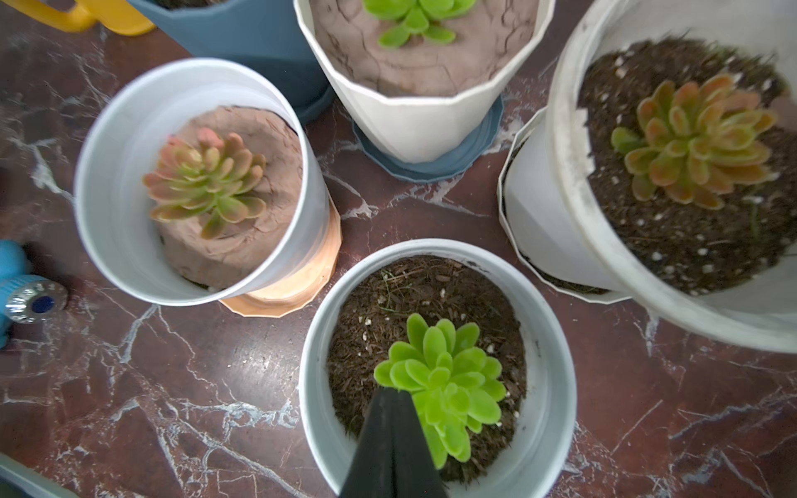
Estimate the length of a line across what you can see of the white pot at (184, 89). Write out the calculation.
Physical span: about 13.4 cm
Edges: (77, 220), (309, 145)
Span in pixels = sqrt((309 - 77)^2 + (220 - 145)^2) = 244 px
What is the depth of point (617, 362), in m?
0.239
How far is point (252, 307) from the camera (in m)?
0.259
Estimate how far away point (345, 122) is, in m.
0.274
